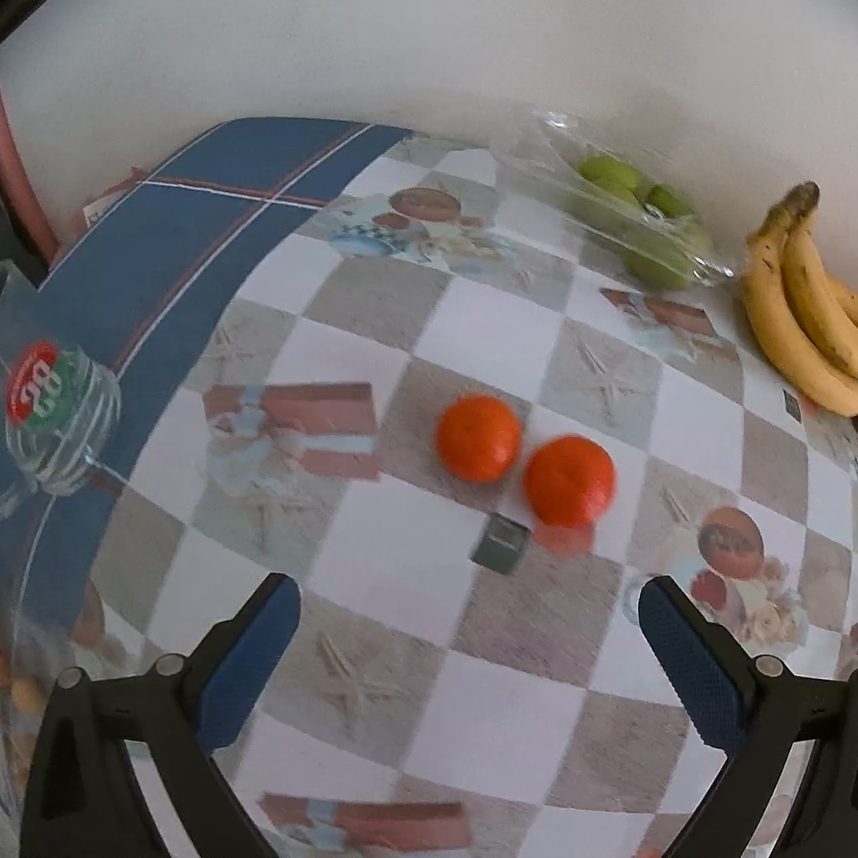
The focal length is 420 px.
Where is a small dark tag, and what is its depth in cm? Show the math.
Location: (500, 550)
Opposite edges: (490, 569), (513, 520)
Span in pixels = √((513 − 490)² + (569 − 520)²) = 54 px
Actual span ≈ 2.4 cm
Depth = focal length × actual span / span in pixels = 420 × 2.4 / 54 = 18.7 cm
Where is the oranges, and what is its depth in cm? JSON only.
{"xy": [569, 480], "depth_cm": 16.1}
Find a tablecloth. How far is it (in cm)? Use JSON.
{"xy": [527, 689], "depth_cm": 15.7}
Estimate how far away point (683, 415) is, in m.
0.215
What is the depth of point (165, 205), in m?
0.240
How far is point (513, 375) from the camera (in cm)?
20.8
